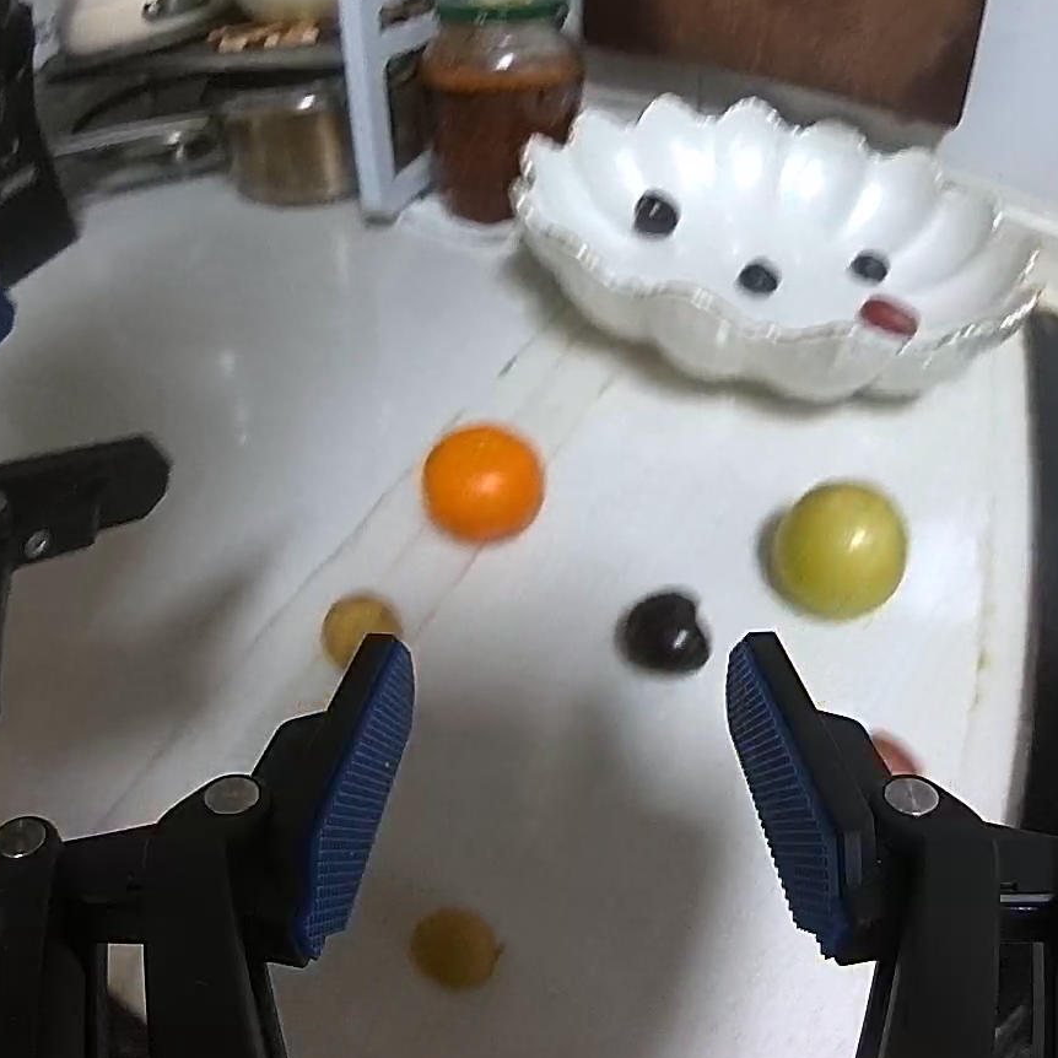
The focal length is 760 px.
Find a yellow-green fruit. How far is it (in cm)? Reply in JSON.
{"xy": [841, 540], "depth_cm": 23.4}
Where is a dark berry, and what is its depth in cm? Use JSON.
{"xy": [664, 633], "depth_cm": 22.8}
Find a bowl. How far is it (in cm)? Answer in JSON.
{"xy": [807, 263], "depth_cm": 43.0}
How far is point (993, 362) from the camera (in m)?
0.376
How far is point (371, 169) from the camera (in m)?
0.432
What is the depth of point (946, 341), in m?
0.273
